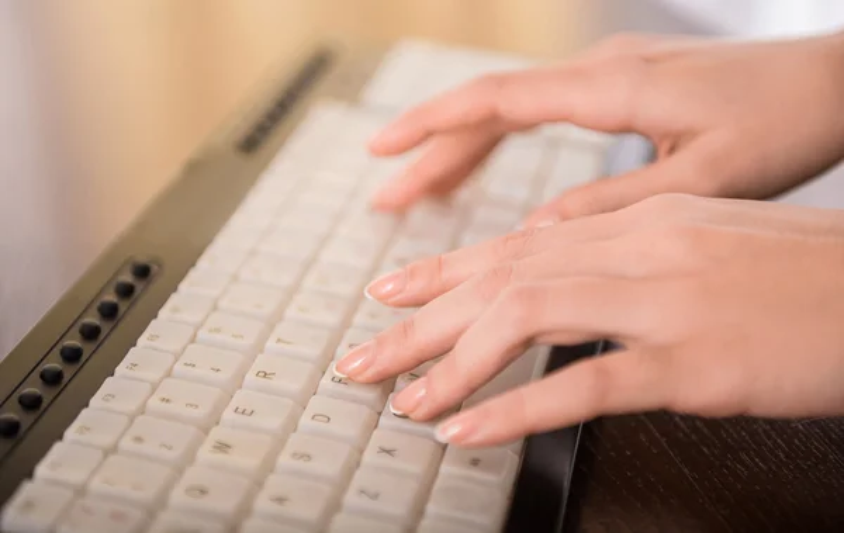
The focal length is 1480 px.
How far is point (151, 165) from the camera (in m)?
0.432
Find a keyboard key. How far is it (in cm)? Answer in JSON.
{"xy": [132, 481], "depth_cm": 29.3}
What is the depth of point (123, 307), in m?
0.340
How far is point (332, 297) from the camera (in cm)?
34.4
